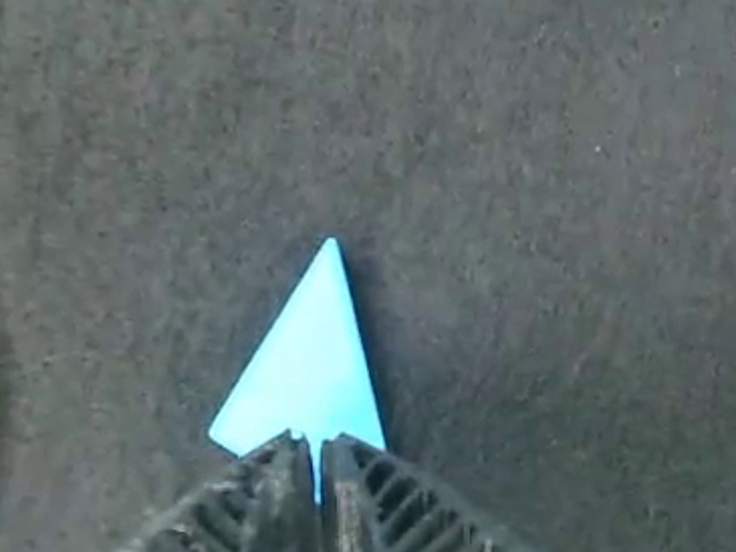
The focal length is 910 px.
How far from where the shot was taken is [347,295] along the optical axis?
0.14 meters

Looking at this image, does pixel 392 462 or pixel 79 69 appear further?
pixel 79 69

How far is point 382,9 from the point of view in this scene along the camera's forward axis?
0.15 meters

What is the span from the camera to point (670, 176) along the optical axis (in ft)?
0.49

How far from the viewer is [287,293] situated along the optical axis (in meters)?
0.14

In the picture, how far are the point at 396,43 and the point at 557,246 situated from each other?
0.04 metres

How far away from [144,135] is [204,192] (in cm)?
1.3

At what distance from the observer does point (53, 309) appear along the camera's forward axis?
143 millimetres

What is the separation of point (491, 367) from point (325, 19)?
0.06m

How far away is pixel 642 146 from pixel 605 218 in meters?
0.01

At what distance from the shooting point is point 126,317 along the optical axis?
0.14m

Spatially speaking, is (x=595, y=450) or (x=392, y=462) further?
(x=595, y=450)

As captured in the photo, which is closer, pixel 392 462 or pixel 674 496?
pixel 392 462

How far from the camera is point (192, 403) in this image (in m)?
0.14

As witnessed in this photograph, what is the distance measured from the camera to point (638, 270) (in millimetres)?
147

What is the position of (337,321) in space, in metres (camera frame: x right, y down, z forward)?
(-0.005, 0.007, 0.140)

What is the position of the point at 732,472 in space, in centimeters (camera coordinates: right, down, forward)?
(5.9, 3.2, 14.6)

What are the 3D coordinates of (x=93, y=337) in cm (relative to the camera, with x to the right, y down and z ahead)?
(-4.3, 1.0, 14.3)

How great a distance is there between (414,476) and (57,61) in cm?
8.5

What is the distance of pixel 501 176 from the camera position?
147 mm
